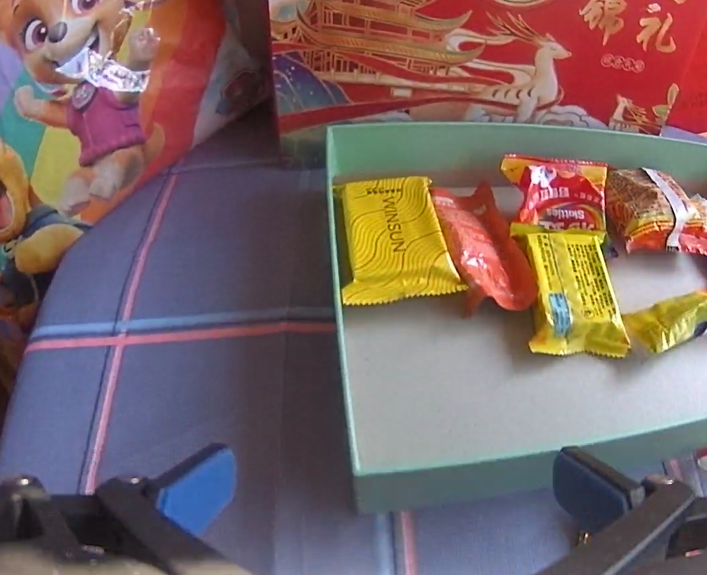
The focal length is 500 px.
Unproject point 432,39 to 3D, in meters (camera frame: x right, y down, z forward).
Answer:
(0.050, -0.168, 0.305)

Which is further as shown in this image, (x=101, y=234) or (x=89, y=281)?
(x=101, y=234)

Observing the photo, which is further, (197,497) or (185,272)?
(185,272)

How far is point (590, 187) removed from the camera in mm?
314

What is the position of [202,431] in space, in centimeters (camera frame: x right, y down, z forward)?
(-7.9, 7.3, 24.3)

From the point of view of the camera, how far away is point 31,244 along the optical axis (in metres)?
0.33

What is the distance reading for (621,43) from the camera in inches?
11.61

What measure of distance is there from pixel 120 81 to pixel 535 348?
12.85 inches

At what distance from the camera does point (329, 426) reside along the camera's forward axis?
24.5cm

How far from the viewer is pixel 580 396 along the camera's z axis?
0.816 feet

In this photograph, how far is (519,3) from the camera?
11.02 inches

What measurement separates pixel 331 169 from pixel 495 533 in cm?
21.8

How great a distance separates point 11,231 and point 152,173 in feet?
0.41

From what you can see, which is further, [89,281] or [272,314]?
[89,281]

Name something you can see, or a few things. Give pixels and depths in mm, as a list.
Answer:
- yellow WINSUN pack [397, 239]: 299 mm
- shallow green box [454, 474]: 180 mm
- cartoon-dog snack bag [4, 97]: 267 mm
- orange pack [481, 250]: 300 mm

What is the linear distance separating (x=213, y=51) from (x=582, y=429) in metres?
0.36

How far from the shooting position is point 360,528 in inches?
8.27

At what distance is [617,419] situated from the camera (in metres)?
0.24
